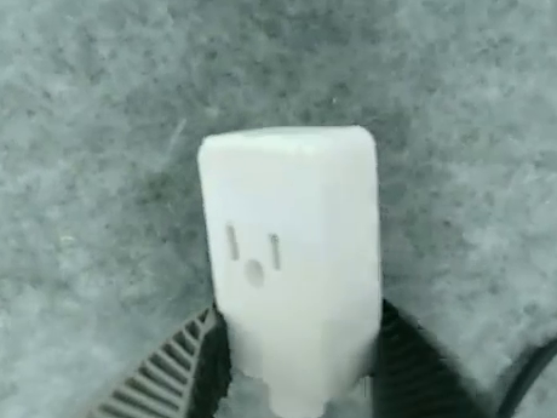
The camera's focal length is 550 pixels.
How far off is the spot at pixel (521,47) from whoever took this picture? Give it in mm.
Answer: Approx. 114 millimetres.
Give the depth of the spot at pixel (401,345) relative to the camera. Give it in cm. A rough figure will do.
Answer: Approx. 10 centimetres.
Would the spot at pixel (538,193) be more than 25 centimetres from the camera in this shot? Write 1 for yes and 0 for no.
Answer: 0
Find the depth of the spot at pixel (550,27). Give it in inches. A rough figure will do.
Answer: Approx. 4 inches.
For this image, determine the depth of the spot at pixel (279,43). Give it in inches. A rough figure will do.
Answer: Approx. 4 inches.
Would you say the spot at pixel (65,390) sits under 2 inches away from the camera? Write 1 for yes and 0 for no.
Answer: 0
